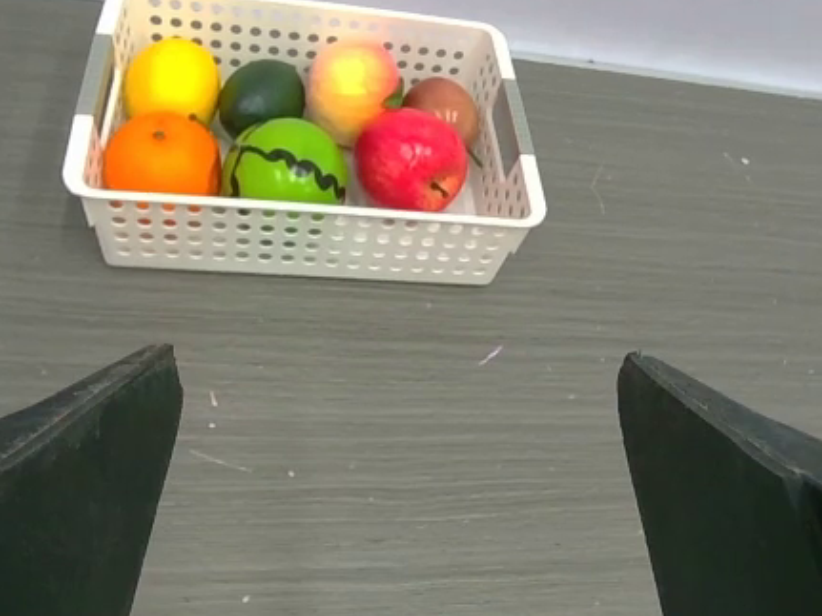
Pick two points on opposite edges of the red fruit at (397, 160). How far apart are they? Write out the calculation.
Physical size ≈ 7.8 cm
Opposite edges: (355, 160), (466, 160)
Size in the image = 466 - 355 = 111 px
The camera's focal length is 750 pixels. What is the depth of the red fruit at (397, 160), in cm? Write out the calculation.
Depth = focal length · physical size / size in the image = 750 · 7.8 / 111 = 52.7 cm
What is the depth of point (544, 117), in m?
0.672
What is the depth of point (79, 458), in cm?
10.2
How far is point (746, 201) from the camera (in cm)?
66.4
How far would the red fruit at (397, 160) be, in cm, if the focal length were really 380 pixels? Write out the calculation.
Depth = focal length · physical size / size in the image = 380 · 7.8 / 111 = 26.7 cm
